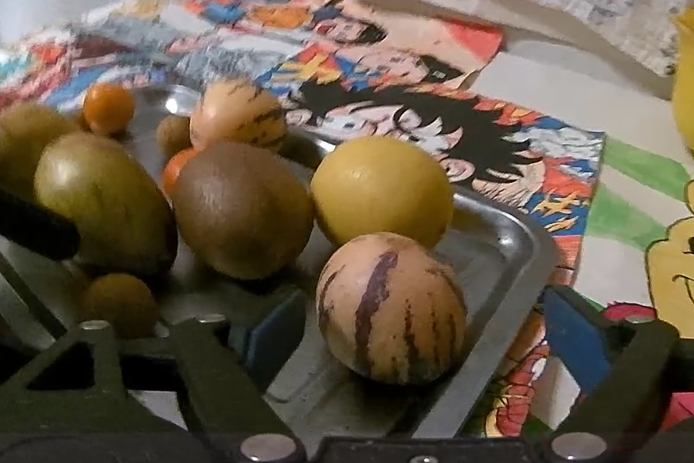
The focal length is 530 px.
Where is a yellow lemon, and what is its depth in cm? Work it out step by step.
Position in the image: (382, 191)
Edge pixels: (310, 188), (453, 195)
Size in the image = sqrt((453 - 310)^2 + (195 - 188)^2) = 143 px
Physical size: about 6.0 cm
Distance = focal length * physical size / size in the image = 530 * 6.0 / 143 = 22.2 cm
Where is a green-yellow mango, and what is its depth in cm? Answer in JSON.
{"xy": [104, 200], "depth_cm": 17.4}
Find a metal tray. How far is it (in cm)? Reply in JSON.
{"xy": [511, 246], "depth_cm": 24.9}
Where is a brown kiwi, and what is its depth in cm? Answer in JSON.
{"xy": [242, 207], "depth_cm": 18.8}
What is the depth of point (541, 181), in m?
0.319
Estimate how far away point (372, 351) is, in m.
0.153
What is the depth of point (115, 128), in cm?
29.2
